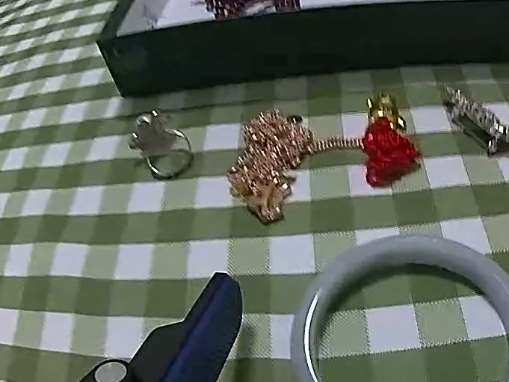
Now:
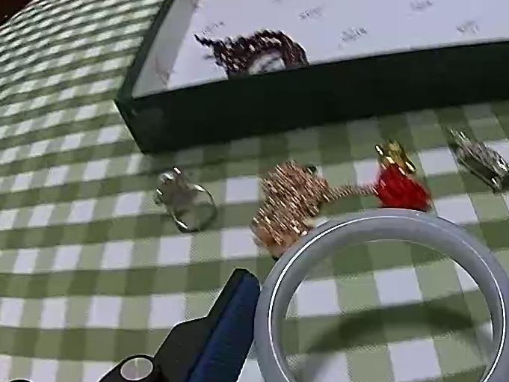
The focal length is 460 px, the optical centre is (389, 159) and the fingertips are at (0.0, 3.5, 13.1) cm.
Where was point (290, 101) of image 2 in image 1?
[279, 48]
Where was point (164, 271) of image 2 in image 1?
[134, 219]
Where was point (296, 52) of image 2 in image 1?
[289, 0]
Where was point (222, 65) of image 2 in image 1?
[212, 10]
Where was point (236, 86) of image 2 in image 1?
[224, 28]
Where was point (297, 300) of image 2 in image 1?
[270, 260]
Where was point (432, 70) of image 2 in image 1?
[431, 26]
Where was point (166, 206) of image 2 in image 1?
[141, 151]
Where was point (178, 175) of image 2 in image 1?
[155, 118]
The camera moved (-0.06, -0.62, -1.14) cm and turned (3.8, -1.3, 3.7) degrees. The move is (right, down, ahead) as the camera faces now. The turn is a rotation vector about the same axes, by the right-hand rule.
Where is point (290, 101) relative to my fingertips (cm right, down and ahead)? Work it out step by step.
Match in image 1: (279, 48)
Lens distortion: too large to triangulate
Estimated depth ≈ 20.7 cm
Right of the camera ≈ -4.6 cm
Down from the camera ≈ -2.7 cm
From the fingertips = (right, down, depth) - fingertips = (-4.6, -2.7, 20.7) - (0.0, 3.5, 13.1) = (-4.6, -6.2, 7.6) cm
Between the fingers? no
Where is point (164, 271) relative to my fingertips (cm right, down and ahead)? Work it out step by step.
Match in image 1: (134, 219)
Lens distortion: too large to triangulate
Estimated depth ≈ 16.4 cm
Right of the camera ≈ -9.0 cm
Down from the camera ≈ 4.5 cm
From the fingertips = (right, down, depth) - fingertips = (-9.0, 4.5, 16.4) - (0.0, 3.5, 13.1) = (-9.0, 1.0, 3.3) cm
Between the fingers? no
